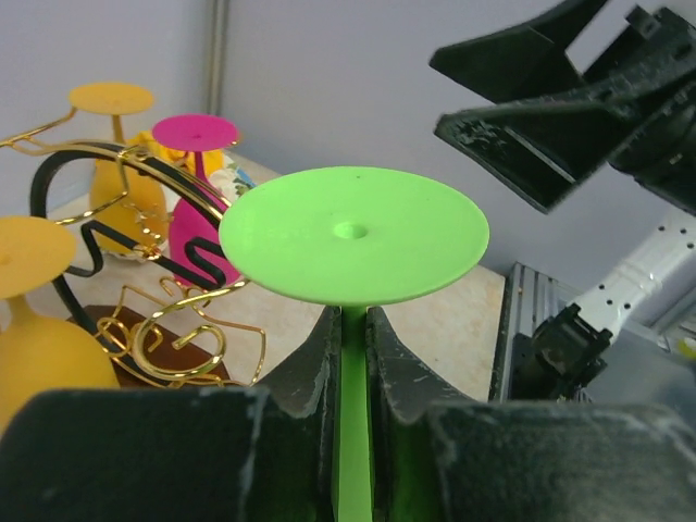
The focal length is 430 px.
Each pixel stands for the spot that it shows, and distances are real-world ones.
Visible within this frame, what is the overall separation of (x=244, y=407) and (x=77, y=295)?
60.8cm

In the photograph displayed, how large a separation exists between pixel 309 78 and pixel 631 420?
2.879ft

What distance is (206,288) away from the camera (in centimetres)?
34.6

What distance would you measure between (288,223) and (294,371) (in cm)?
4.7

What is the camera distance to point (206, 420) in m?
0.034

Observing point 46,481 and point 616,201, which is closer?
point 46,481

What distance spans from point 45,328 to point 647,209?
85.4cm

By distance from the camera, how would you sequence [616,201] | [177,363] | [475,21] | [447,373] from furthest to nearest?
[616,201] > [475,21] > [447,373] > [177,363]

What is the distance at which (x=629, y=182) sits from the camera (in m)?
0.718

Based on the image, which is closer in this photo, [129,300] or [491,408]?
[491,408]

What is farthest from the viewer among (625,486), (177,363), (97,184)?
(177,363)

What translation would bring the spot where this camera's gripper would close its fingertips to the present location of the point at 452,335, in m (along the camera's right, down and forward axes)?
(0.156, 0.097, 0.521)

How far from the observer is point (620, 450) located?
0.102 feet

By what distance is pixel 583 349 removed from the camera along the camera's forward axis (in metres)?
0.515

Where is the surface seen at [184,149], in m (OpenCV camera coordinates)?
(-0.146, -0.096, 0.364)

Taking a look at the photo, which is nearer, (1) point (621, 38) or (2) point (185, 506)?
(2) point (185, 506)

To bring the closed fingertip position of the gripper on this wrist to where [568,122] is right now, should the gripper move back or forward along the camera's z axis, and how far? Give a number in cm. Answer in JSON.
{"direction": "forward", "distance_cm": 6.0}

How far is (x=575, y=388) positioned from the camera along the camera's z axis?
0.543 metres

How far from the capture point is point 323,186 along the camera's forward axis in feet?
0.462

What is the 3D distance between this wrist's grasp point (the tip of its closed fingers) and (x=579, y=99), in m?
0.155

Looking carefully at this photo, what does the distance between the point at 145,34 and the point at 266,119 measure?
0.897 ft

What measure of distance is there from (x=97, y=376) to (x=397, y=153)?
2.199 feet

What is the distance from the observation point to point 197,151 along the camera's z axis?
36.7 centimetres

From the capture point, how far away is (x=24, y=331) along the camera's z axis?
0.857ft

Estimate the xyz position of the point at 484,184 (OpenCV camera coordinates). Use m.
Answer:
(0.250, -0.148, 0.810)

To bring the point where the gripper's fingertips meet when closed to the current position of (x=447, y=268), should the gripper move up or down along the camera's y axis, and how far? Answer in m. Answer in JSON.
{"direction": "up", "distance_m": 0.018}

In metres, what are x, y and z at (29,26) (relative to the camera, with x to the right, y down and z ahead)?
(-0.406, -0.295, 0.529)
